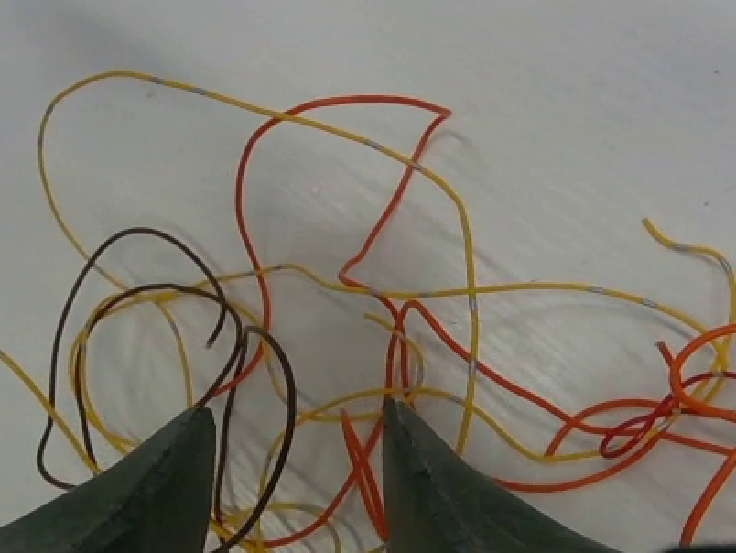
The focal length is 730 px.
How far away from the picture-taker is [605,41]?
225 millimetres

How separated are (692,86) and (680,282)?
5.7 cm

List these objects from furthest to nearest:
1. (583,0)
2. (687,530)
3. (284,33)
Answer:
(284,33) → (583,0) → (687,530)

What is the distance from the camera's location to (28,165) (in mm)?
281

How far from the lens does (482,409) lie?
0.205 m

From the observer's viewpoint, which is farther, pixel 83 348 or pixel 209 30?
pixel 209 30

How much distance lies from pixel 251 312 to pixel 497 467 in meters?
0.091

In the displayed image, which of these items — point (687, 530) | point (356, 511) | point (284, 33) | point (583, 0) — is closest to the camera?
point (687, 530)

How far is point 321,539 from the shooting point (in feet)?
0.681

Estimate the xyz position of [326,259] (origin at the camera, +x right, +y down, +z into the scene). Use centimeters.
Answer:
(-1.3, -0.5, 23.2)

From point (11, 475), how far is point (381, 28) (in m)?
0.201

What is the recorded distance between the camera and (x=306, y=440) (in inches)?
8.56

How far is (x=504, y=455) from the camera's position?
0.656ft

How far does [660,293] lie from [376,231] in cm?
8.4

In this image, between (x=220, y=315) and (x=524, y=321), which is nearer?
(x=524, y=321)

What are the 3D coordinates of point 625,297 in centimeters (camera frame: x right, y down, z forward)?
(7.0, 0.6, 20.3)

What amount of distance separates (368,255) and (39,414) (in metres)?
0.131

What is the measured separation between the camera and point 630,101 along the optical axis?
218 millimetres

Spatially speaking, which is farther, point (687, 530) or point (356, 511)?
point (356, 511)

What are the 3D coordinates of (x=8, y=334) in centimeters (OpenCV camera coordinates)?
(-13.4, 2.1, 26.1)

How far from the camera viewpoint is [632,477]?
18.9cm

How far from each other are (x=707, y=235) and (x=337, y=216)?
10.7 centimetres

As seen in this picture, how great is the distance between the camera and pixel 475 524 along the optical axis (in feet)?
0.274
